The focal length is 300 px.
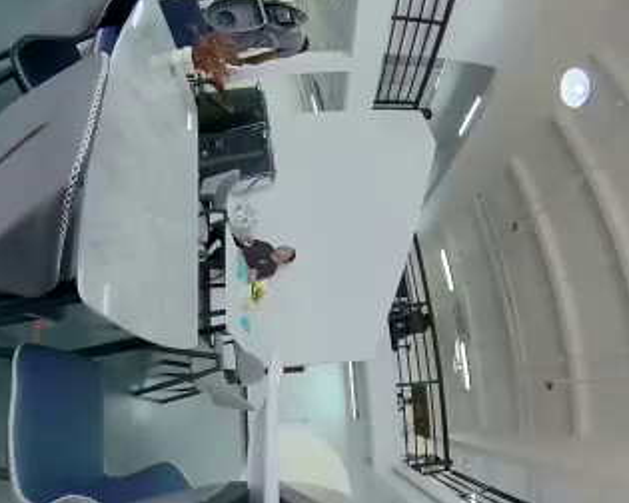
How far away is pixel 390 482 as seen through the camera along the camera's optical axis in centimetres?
348.4

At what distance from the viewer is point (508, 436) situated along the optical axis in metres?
4.917

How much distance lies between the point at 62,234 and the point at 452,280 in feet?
25.728

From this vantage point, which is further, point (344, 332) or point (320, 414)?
point (320, 414)

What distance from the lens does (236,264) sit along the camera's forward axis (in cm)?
195.2

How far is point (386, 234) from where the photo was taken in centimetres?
411.8

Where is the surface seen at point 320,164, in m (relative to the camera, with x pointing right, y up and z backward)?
(0.101, 1.240, -4.433)

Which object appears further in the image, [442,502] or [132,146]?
[442,502]

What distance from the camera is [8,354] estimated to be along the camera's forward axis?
46.1cm

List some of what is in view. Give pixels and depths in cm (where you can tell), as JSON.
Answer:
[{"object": "plate", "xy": [260, 458]}, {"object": "table", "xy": [132, 158], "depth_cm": 62.5}]

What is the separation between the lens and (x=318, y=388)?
4.899m

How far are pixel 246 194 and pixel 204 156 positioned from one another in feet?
2.502

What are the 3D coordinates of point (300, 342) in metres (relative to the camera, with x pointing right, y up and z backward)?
(-0.147, -1.069, -3.471)

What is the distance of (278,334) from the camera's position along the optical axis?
345.4 cm

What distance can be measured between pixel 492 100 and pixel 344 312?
4.591 metres

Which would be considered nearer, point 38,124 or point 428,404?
point 38,124

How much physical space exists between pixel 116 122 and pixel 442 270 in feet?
25.179

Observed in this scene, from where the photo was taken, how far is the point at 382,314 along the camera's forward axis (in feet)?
12.261
